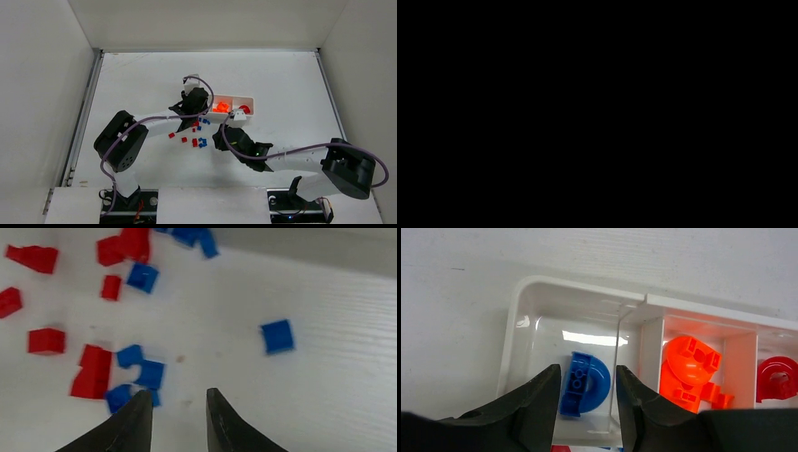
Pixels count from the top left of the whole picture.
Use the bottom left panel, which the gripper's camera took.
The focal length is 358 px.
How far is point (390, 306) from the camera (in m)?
0.18
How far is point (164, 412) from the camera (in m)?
0.22
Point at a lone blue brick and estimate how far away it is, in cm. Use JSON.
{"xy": [277, 335], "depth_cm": 19.4}
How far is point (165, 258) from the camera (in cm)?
23.2
